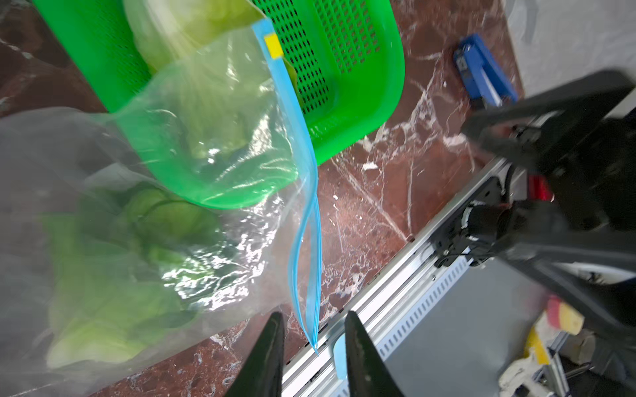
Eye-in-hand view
The gripper backs away from the green basket at (341,42) by moving to the left.
best vertical move in the frame to get away from the blue zip strip at (263,28): down
The correct sideways move for the gripper to avoid the blue zip strip at (263,28) is to the right.
the green basket at (341,42) is the destination; in depth from the camera, the blue zip strip at (263,28) goes farther
